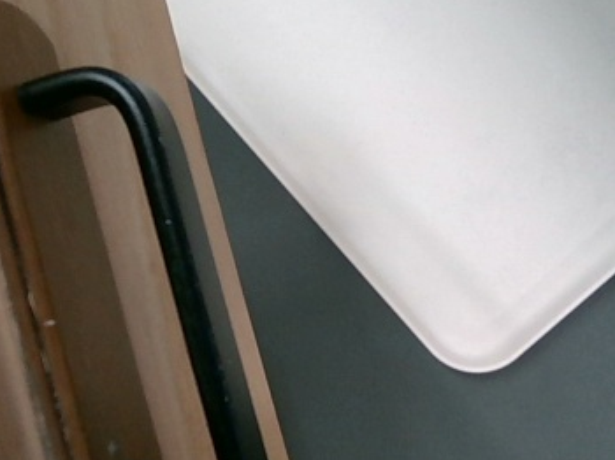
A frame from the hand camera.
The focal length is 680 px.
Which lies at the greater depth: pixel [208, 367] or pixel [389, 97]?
Pixel [389, 97].
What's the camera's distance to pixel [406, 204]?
Roughly 40.4 cm.
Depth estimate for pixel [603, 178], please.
Roughly 37.0 cm.
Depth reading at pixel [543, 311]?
Roughly 38.0 cm.
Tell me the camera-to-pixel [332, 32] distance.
Roughly 41.4 cm.
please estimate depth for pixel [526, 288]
Roughly 38.4 cm.
